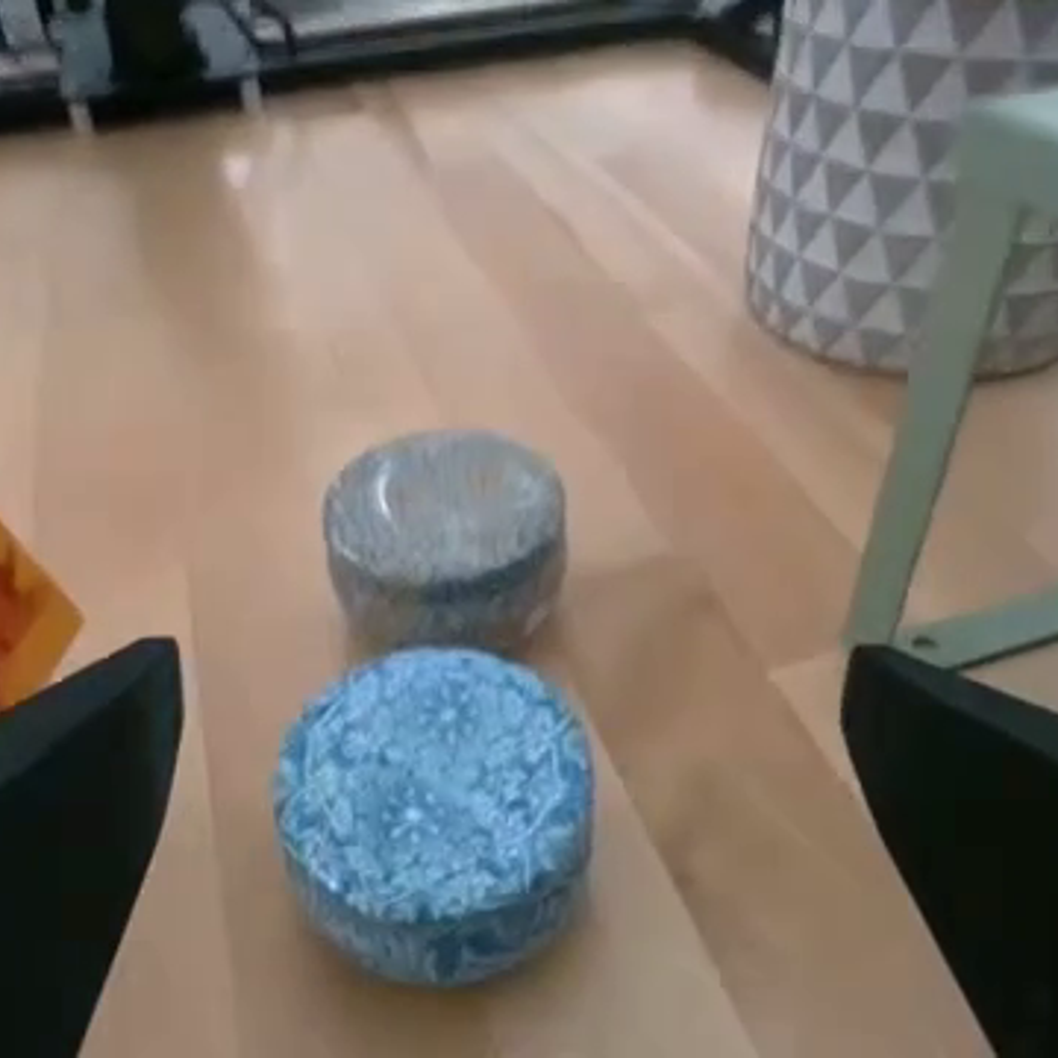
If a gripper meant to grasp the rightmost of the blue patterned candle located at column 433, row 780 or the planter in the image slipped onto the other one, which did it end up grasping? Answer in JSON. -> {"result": "the blue patterned candle"}
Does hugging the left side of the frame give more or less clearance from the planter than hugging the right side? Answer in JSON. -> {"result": "more"}
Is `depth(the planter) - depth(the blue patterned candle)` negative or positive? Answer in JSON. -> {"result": "positive"}
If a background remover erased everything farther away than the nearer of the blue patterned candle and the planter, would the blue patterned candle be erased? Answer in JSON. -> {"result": "no"}
